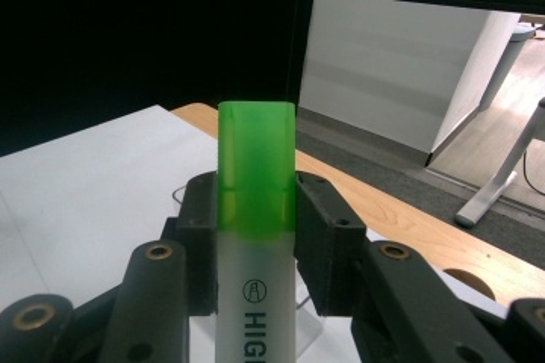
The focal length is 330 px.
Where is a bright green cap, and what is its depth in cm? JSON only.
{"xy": [256, 179], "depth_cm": 9.3}
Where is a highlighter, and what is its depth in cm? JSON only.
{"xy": [255, 236], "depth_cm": 9.3}
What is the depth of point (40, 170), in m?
0.46
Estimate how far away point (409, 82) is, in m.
1.58
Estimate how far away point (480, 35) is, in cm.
130.8
